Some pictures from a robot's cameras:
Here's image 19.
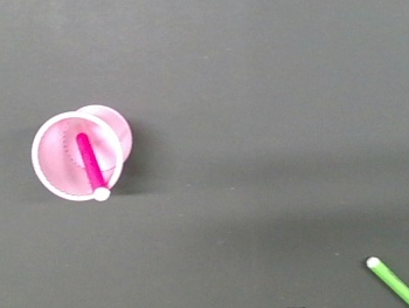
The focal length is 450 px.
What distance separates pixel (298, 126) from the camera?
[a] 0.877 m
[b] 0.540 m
b

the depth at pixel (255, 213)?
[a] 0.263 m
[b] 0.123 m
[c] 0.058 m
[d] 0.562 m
d

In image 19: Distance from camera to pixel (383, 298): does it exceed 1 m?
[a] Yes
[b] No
b

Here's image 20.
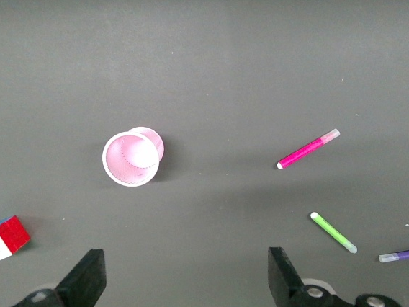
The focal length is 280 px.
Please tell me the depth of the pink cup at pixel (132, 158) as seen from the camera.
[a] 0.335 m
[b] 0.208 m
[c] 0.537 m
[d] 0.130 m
c

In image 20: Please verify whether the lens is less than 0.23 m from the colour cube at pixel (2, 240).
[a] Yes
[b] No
b

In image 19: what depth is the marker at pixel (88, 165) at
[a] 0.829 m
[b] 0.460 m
b

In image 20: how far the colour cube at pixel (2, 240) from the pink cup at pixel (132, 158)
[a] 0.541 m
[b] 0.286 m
b

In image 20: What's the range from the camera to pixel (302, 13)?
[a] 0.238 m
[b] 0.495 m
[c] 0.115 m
b

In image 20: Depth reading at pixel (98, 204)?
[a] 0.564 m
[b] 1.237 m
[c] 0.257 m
a

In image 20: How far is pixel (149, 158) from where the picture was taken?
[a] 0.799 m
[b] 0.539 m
b

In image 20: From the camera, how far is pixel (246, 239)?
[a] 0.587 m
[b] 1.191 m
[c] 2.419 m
a

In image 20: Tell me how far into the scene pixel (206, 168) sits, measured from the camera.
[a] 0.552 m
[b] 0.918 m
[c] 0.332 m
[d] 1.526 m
a

